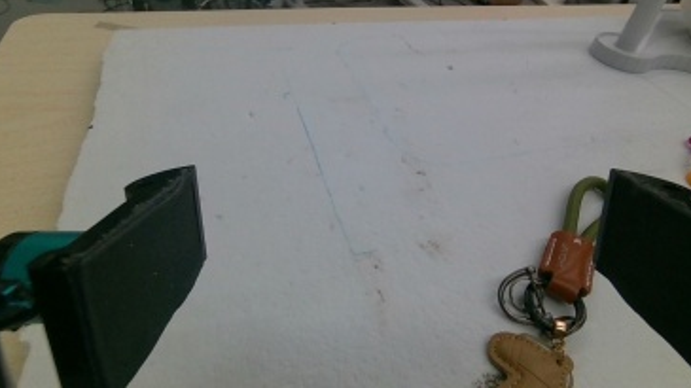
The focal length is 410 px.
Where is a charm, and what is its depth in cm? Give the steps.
Position in the image: (534, 364)
Edges: (491, 360), (570, 360)
Apparent span = 570 - 491 = 79 px
True span ~ 3.4 cm
Depth = focal length * true span / apparent span = 410 * 3.4 / 79 = 17.6 cm
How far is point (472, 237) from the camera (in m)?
0.226
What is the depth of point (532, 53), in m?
0.403
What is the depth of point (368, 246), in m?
0.215
